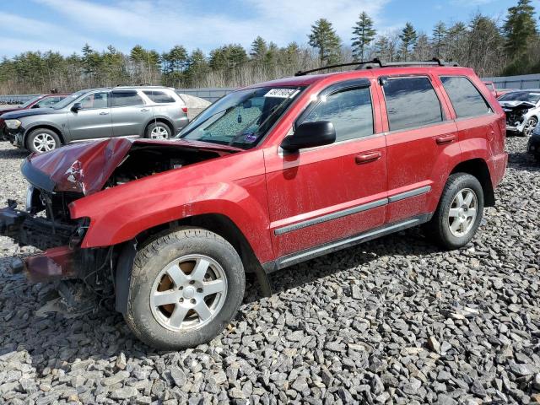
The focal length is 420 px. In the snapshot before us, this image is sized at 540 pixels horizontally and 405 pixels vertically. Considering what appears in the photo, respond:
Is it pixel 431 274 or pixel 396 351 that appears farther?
pixel 431 274

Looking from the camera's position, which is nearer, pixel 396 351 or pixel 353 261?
pixel 396 351

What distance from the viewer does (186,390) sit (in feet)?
8.19

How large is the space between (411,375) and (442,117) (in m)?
2.53

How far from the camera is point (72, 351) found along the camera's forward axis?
2895 millimetres

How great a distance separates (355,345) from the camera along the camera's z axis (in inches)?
113

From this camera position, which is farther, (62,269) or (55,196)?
(55,196)

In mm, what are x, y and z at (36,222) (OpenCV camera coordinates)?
(-1715, 146, 3094)

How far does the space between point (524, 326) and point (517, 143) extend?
10739mm

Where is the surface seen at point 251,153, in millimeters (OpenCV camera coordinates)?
(-136, -354, 3016)

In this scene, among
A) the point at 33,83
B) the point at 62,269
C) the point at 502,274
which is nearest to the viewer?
the point at 62,269

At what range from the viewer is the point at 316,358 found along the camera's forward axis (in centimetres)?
275

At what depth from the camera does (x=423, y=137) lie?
3840 mm

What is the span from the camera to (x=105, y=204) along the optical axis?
99.6 inches

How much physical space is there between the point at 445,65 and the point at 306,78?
1.89 meters

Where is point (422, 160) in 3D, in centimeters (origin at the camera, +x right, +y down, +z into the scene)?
(140, -38, 386)

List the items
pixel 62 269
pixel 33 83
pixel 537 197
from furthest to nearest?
1. pixel 33 83
2. pixel 537 197
3. pixel 62 269

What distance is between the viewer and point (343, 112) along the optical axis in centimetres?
350

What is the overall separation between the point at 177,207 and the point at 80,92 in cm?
1086

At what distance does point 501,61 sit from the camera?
50812 millimetres

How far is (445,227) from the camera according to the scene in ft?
13.8

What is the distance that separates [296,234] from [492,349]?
1522 millimetres

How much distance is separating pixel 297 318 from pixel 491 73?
1955 inches
